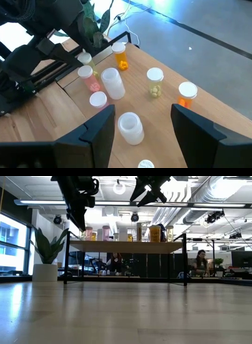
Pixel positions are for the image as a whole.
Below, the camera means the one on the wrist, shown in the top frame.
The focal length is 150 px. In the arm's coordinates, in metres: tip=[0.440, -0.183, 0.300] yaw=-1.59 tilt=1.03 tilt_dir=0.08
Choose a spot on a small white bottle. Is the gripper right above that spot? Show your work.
Small white bottle: at (130, 127)
Going straight down, the gripper lands at: (154, 158)
Gap right in the image ≈ -0.028 m
Gap up in the image ≈ 0.026 m
Image right, in the arm's axes = (cos(yaw), sin(yaw)) = (cos(-1.59), sin(-1.59)) = (-0.019, -1.000)
Image up, in the arm's axes = (-sin(yaw), cos(yaw)) = (1.000, -0.019)
Move = gap right * image right + gap up * image up = -0.028 * (-0.019, -1.000) + 0.026 * (1.000, -0.019) = (0.027, 0.028) m
Goal = tip + move = (0.440, -0.183) + (0.027, 0.028) = (0.467, -0.155) m
Distance to move = sqrt(0.027^2 + 0.028^2) = 0.039 m
Lined up (within 0.02 m)? 0.039 >= 0.02, so no
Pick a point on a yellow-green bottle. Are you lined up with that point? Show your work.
Yellow-green bottle: at (155, 83)
Going straight down, the gripper lands at: (154, 158)
Gap right in the image ≈ 0.012 m
Gap up in the image ≈ 0.103 m
Image right, in the arm's axes = (cos(yaw), sin(yaw)) = (cos(-1.59), sin(-1.59)) = (-0.019, -1.000)
Image up, in the arm's axes = (-sin(yaw), cos(yaw)) = (1.000, -0.019)
Move = gap right * image right + gap up * image up = 0.012 * (-0.019, -1.000) + 0.103 * (1.000, -0.019) = (0.103, -0.014) m
Goal = tip + move = (0.440, -0.183) + (0.103, -0.014) = (0.543, -0.197) m
Distance to move = sqrt(0.103^2 + (-0.014)^2) = 0.104 m
Lined up (within 0.02 m)? 0.104 >= 0.02, so no
